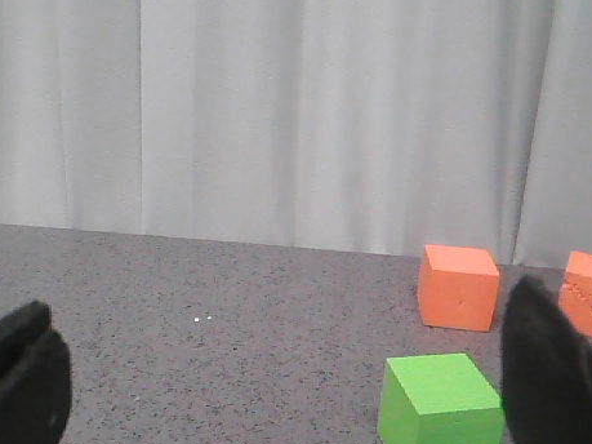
Question: Please determine whether the spot at pixel <574, 409> is closer to the camera than the spot at pixel <67, 80>.
Answer: Yes

Question: The spot at pixel <307, 381> is how far from the camera? Answer in a sentence.
Answer: The estimated depth of the spot at pixel <307, 381> from the camera is 20 in.

Question: Is the distance from the camera to the spot at pixel <81, 362> greater than the distance to the spot at pixel <508, 23>?
Answer: No

Question: Tell me how far into the scene the spot at pixel <246, 263> sits, measured from the camera. Answer in a sentence.
Answer: The estimated depth of the spot at pixel <246, 263> from the camera is 28 in.

Question: How far from the camera would you say the spot at pixel <445, 118> is? Answer in a sentence.
Answer: Along the camera's viewing axis, the spot at pixel <445, 118> is 27 in out.

